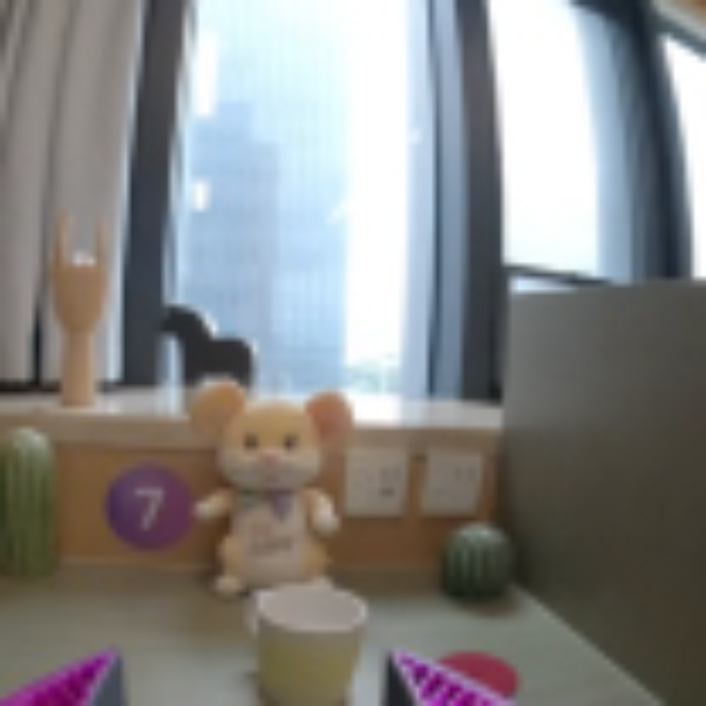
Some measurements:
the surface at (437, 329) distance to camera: 1.51 meters.
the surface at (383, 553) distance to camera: 0.80 meters.
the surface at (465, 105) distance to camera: 1.40 meters.
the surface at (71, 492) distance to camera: 0.70 meters.
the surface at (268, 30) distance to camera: 1.39 meters.
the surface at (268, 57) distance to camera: 1.39 meters.
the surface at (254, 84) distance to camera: 1.38 meters.
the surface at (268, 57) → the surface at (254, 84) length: 0.09 meters.
